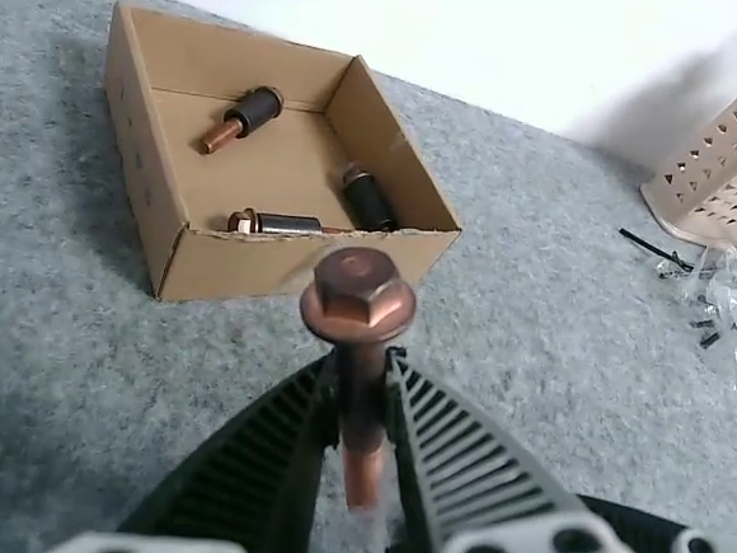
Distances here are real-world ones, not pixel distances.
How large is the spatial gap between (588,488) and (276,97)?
28.6 cm

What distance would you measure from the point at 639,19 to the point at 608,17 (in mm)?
32

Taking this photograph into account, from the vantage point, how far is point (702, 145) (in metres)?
0.556

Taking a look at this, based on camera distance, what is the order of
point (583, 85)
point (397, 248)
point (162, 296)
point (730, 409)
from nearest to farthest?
point (162, 296)
point (397, 248)
point (730, 409)
point (583, 85)

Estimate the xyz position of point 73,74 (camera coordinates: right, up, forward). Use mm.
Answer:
(-160, 109, 316)

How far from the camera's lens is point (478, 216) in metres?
0.415

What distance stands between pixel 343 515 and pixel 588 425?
17.0cm

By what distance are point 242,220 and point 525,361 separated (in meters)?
0.182

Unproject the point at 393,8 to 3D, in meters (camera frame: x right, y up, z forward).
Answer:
(0.019, 0.207, 0.447)

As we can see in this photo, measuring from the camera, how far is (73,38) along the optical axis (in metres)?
0.335

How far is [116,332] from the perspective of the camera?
0.234 m

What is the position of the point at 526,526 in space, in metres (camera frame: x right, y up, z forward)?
(0.020, -0.032, 0.073)

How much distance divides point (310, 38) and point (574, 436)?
0.347 m

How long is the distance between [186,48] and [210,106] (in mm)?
36

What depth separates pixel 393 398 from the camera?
0.362 ft

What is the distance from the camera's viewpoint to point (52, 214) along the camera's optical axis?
256mm

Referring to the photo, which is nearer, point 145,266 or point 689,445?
point 145,266

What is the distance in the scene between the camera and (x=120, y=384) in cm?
22.2

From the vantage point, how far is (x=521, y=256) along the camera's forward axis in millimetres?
409

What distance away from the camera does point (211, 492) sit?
0.086m

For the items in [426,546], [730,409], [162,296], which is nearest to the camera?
[426,546]

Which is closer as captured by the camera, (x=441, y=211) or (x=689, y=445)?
(x=441, y=211)

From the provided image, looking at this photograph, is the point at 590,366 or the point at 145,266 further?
the point at 590,366
